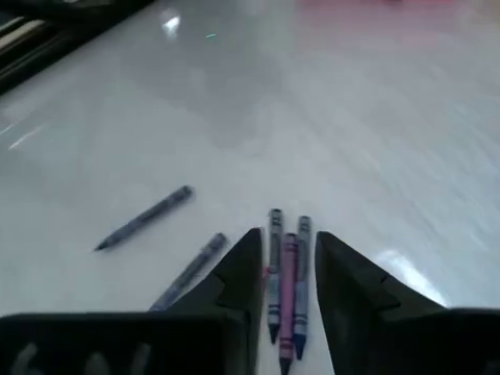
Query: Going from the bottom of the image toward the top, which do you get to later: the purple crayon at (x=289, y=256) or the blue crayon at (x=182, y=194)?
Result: The blue crayon
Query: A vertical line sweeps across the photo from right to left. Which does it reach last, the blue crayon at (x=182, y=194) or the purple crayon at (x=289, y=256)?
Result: The blue crayon
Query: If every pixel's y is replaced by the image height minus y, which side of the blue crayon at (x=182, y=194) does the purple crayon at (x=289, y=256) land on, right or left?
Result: Right
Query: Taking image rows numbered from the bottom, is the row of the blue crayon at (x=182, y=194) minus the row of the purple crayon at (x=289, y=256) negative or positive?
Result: Positive
